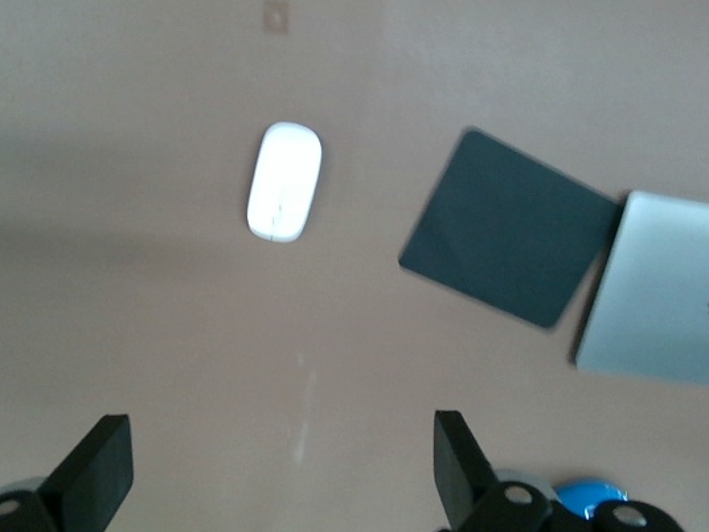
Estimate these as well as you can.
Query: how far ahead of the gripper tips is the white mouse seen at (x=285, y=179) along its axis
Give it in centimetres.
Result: 33.7 centimetres
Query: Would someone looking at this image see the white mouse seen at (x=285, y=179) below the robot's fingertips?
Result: No
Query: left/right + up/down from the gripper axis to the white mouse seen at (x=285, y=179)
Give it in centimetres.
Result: Left: 2.1 centimetres, up: 8.0 centimetres
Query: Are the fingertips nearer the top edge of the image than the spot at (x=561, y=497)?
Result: Yes
